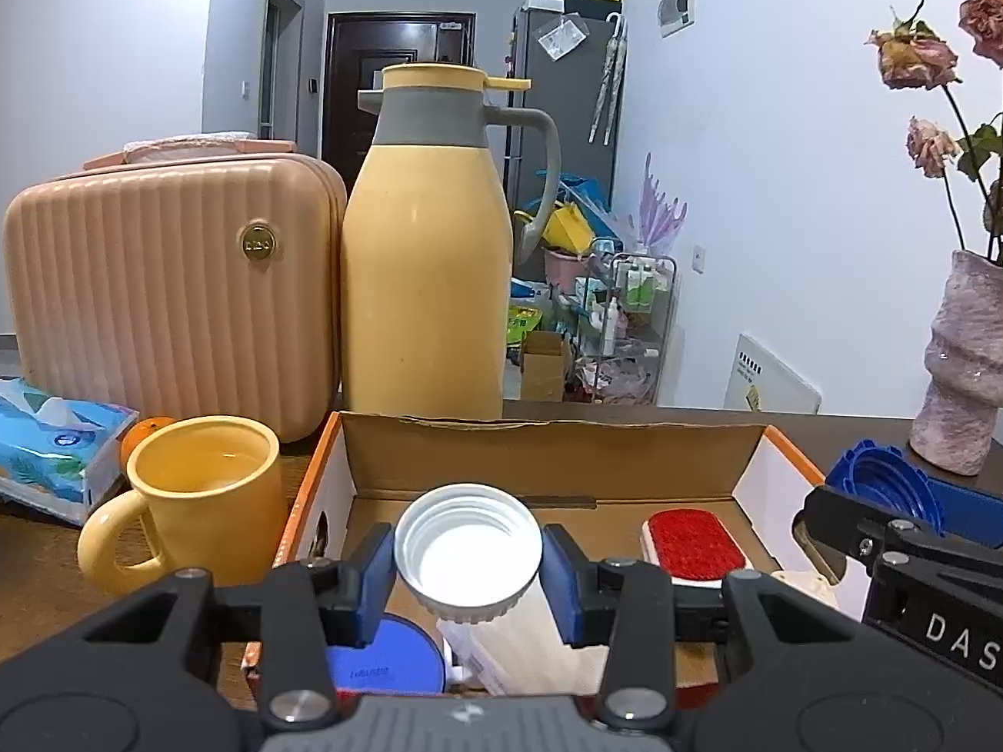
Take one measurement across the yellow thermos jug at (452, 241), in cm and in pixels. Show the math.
True span ≈ 15.2 cm
Edges: (341, 228), (533, 251)
Apparent span = √((533 - 341)² + (251 - 228)²) = 193 px
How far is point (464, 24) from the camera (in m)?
3.839
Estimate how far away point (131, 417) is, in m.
0.397
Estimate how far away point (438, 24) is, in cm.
385.5
